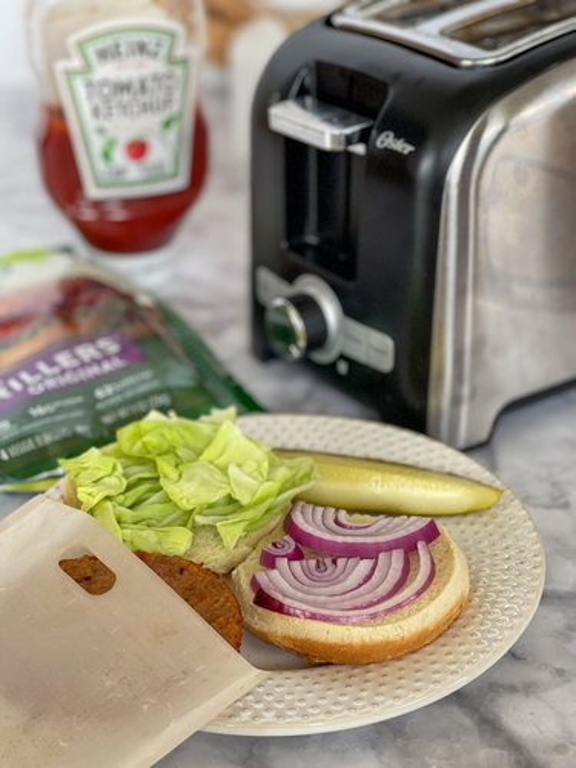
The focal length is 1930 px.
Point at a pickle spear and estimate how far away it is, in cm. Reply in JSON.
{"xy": [392, 487], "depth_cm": 95.4}
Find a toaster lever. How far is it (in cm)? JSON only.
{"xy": [318, 123], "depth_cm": 100.9}
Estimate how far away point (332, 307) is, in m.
1.067
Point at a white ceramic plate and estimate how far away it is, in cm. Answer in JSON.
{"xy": [432, 664], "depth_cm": 85.3}
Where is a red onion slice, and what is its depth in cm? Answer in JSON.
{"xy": [347, 605], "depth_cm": 85.5}
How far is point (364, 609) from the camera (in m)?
0.854
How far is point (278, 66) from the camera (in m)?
1.063
